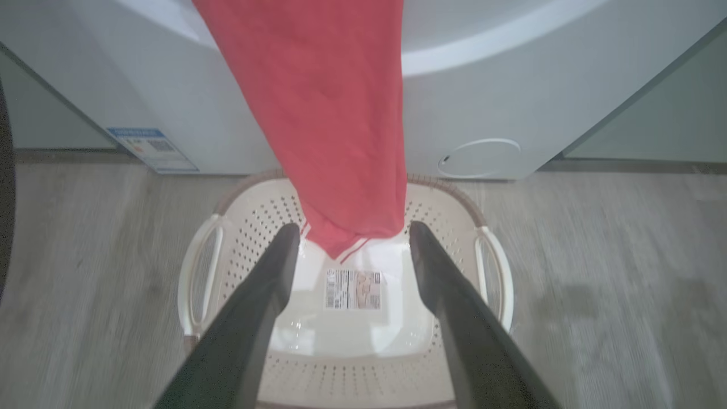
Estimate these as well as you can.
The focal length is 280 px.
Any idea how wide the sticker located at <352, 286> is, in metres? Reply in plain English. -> The real-world width of the sticker located at <352, 286> is close to 0.060 metres.
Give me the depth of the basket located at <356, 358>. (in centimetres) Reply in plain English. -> Looking through the camera, the basket located at <356, 358> is about 39.2 centimetres away.
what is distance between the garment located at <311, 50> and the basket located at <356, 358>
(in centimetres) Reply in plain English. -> The basket located at <356, 358> lies at a distance from the garment located at <311, 50> of about 37.8 centimetres.
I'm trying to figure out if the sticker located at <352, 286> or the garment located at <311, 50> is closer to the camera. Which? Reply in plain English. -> Weighing the sticker located at <352, 286> against the garment located at <311, 50> for camera distance, the nearer is the garment.
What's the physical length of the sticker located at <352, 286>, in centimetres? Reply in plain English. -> From one end to the other, the sticker located at <352, 286> is roughly 8.6 centimetres.
